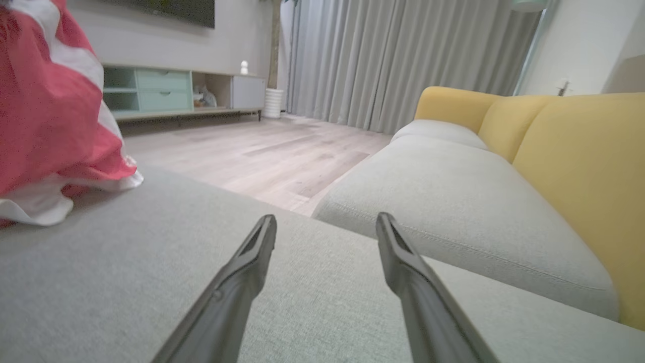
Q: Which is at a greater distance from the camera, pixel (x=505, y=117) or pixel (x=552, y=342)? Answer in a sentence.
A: The farther one is pixel (x=505, y=117).
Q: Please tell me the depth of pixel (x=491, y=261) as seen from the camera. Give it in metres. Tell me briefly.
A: About 0.41 m.
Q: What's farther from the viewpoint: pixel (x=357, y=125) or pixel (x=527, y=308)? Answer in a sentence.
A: That's pixel (x=357, y=125).
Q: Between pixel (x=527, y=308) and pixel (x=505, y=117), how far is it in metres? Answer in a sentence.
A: I'd say 1.69 m.
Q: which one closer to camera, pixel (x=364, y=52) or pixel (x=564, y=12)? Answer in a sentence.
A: Pixel (x=564, y=12) is closest.
